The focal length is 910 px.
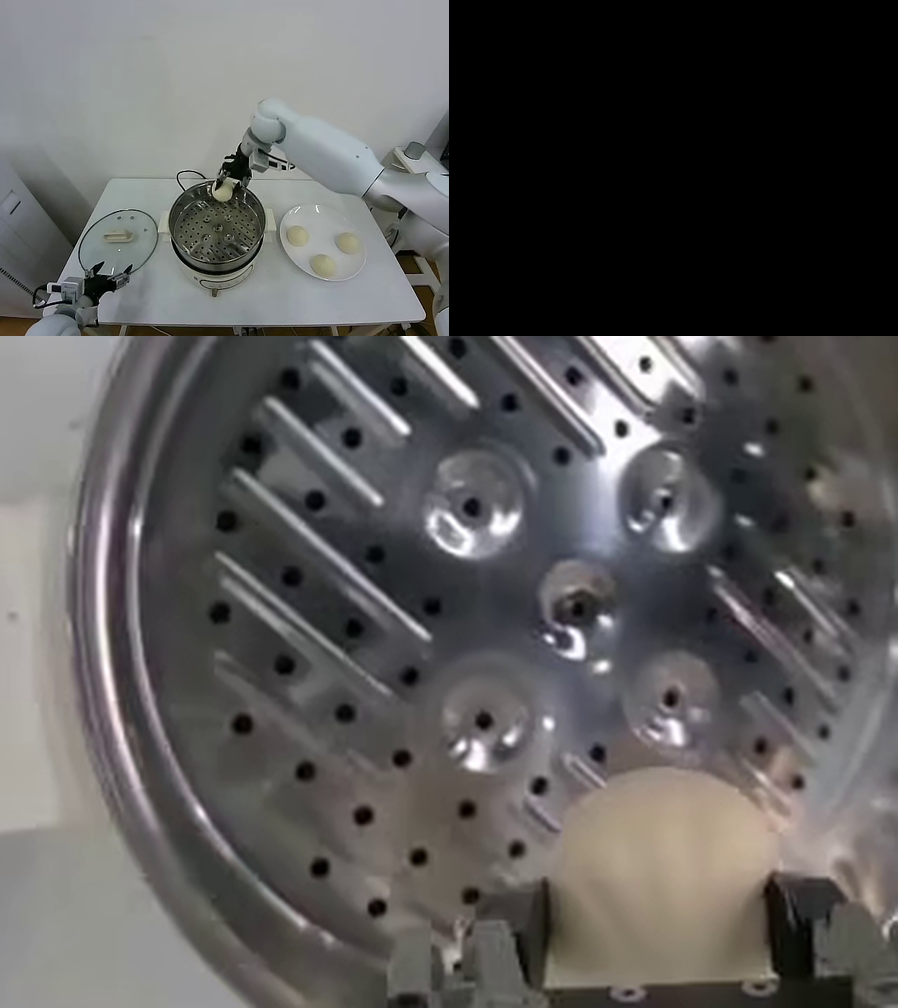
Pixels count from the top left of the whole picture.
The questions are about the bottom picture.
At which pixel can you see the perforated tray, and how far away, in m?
(555, 589), 0.319 m

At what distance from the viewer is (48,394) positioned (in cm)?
41.9

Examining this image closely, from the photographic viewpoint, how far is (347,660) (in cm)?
30.9

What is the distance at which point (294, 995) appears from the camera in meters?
0.247

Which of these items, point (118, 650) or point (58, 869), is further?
point (58, 869)

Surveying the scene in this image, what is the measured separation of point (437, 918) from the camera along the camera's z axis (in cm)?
32.6

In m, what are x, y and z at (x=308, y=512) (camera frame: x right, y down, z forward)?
(-0.042, -0.050, 0.300)

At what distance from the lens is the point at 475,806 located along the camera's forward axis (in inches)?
12.79

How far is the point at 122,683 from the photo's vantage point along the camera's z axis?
24.1cm

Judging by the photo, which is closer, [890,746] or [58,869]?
[890,746]

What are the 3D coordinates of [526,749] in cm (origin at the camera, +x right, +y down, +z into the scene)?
(2.8, 2.7, 32.4)

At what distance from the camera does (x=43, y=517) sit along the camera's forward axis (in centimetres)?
24.1

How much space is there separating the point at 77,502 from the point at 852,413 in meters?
0.269

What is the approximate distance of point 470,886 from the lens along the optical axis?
327 millimetres

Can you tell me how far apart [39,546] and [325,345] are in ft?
0.350

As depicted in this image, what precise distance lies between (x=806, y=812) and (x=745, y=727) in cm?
4.9

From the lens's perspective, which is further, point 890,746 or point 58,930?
point 58,930

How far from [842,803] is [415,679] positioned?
0.594 feet
